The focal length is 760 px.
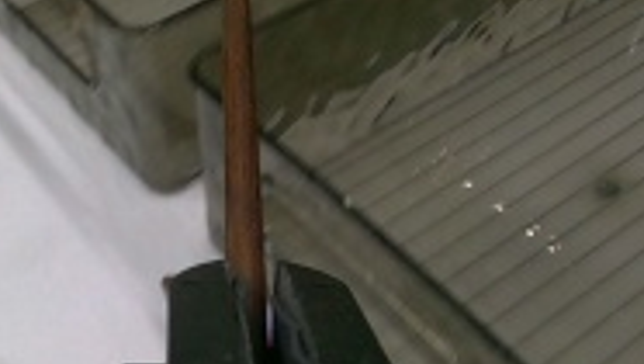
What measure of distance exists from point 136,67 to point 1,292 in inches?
3.69

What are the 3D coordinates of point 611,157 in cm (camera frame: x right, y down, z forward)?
(10.6, -0.8, 31.0)

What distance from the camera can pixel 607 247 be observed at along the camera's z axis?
280 mm

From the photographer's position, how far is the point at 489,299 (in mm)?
262

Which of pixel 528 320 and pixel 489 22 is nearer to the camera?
pixel 528 320

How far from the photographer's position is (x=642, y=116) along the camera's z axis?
0.33 metres

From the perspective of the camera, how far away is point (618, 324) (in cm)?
25.9

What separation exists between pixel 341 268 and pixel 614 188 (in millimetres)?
140

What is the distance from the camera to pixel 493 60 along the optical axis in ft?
1.13

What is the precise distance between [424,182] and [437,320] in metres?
0.13

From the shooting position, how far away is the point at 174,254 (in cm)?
26.7

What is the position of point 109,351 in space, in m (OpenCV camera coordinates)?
(-0.070, 0.056, 0.238)

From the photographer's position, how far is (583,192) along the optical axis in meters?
0.30

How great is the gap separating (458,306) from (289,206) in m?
0.06

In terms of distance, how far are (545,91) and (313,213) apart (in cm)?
16.9

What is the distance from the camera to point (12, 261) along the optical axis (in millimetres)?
261

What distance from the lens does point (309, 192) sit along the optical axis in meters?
0.19

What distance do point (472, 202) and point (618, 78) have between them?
0.316 ft

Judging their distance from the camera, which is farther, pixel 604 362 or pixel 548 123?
pixel 548 123

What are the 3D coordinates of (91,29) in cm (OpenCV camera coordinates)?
(-7.7, -5.1, 24.9)
